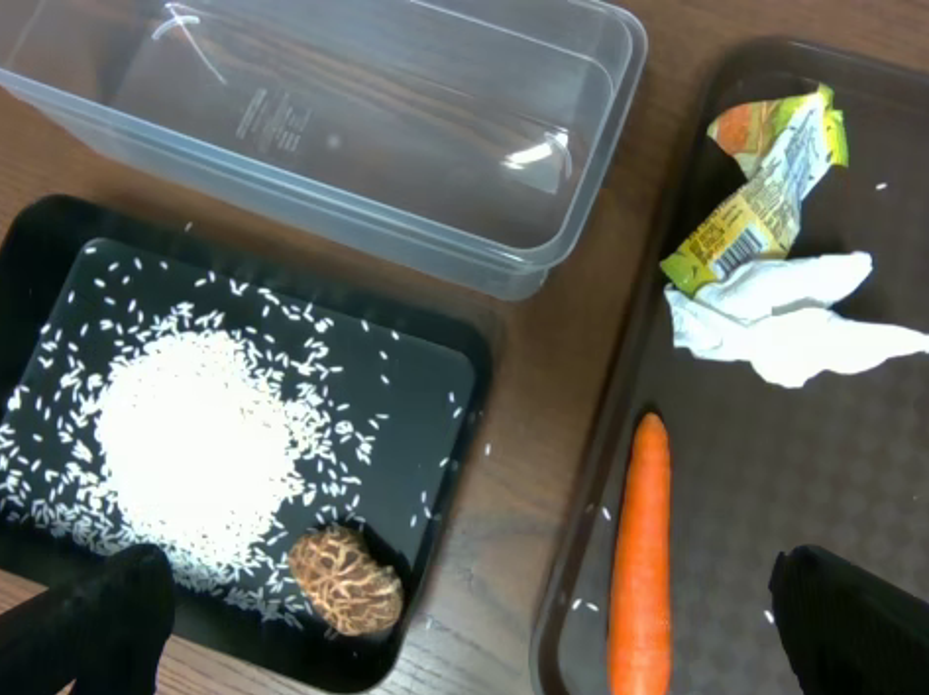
the white tissue seen at (759,320) L/R	right
the black tray seen at (808,464) left-right relation to gripper	right
Euclidean distance to the carrot seen at (641,560) from fingertips (cm)	24.3
the black tray seen at (808,464) distance along gripper axis (cm)	20.8
